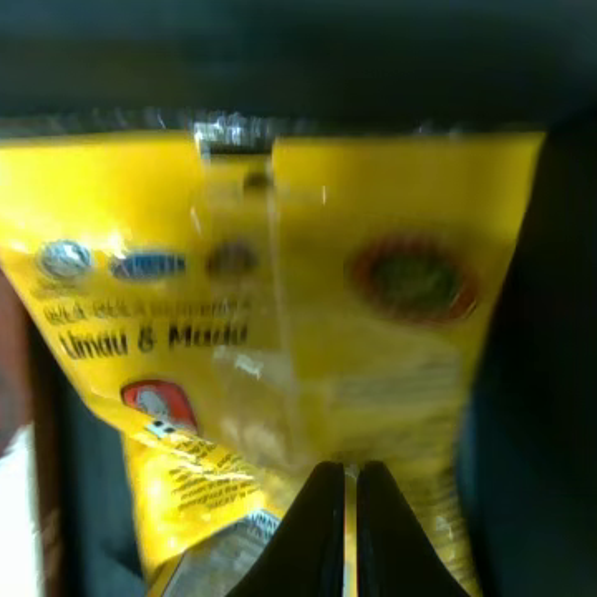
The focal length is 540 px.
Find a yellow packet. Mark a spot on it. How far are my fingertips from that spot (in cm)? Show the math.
Where the fingertips would meet: at (341, 490), depth ≈ 9.5 cm
Yellow packet: at (256, 291), depth ≈ 12.3 cm
Ahead = object depth - fingertip depth = 12.3 - 9.5 = 2.8 cm
Right of the fingertips ≈ -2.0 cm
Down from the fingertips ≈ -3.6 cm
Total distance = √(ahead² + right² + down²) = √(2.8² + (-2.0)² + (-3.6)²) = 5.0 cm
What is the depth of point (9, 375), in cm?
11.3
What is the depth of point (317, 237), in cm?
12.5
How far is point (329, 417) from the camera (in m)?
0.12
